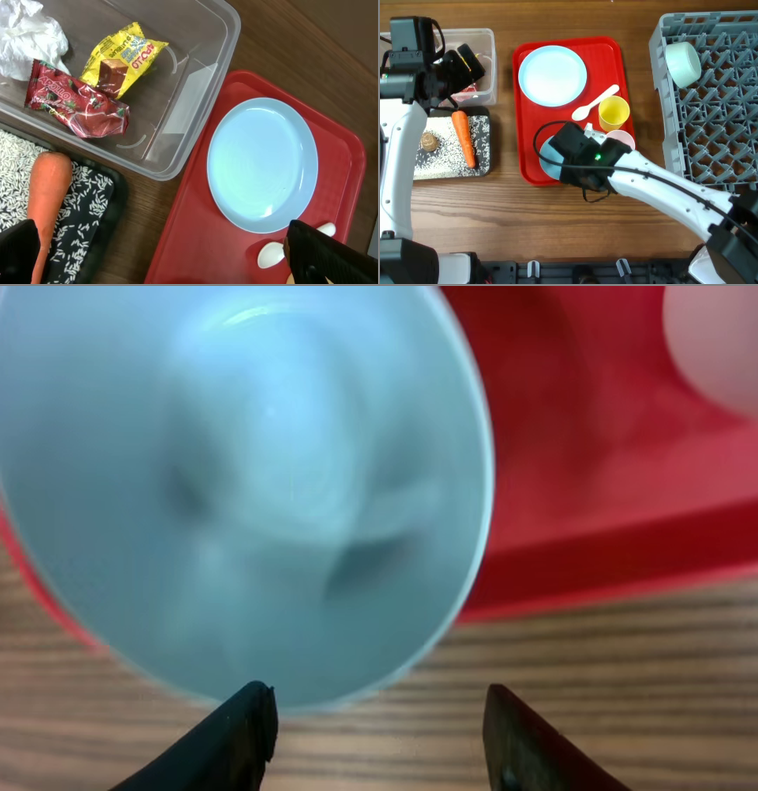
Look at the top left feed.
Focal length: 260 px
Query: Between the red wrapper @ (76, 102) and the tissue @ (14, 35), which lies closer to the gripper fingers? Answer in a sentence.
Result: Measured against the red wrapper @ (76, 102) and the tissue @ (14, 35), the gripper tips sit closer to the red wrapper.
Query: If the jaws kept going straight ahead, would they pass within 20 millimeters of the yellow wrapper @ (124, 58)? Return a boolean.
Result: false
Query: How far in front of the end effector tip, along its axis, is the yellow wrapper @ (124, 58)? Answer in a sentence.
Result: The fingertips would draw even with the yellow wrapper @ (124, 58) after a forward move of 215 millimeters.
